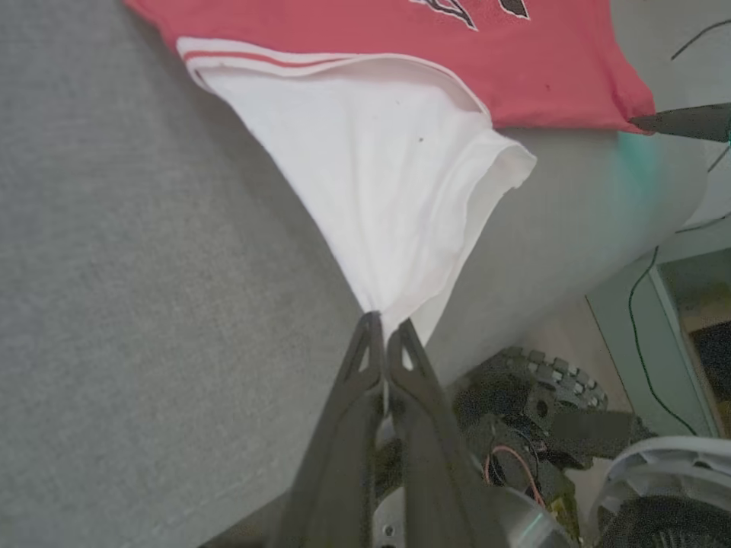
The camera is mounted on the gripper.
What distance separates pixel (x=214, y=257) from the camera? 6.4 inches.
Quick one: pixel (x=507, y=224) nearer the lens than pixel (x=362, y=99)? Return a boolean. False
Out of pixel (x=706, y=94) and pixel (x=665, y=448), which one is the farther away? Pixel (x=706, y=94) is more distant.
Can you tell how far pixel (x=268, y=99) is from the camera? That's 6.2 inches.
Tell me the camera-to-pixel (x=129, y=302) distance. 5.8 inches.
